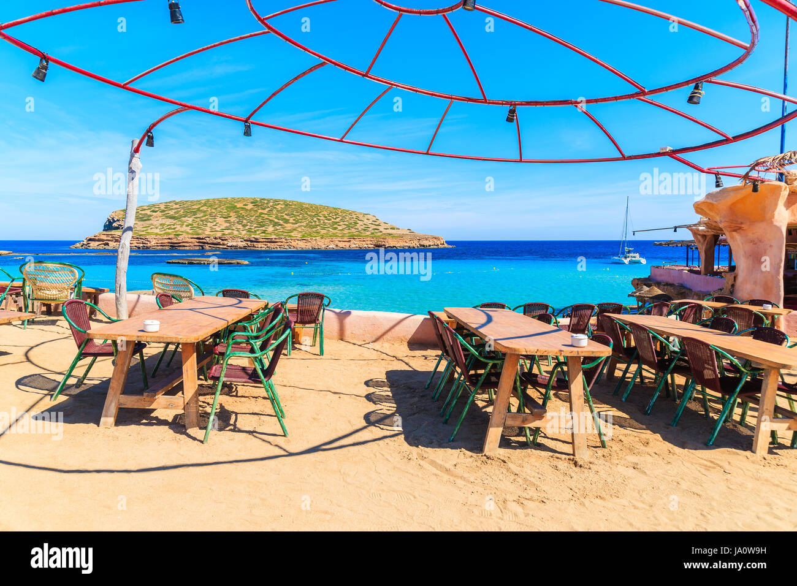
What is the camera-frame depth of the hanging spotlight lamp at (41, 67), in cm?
374.0
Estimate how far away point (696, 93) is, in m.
4.21
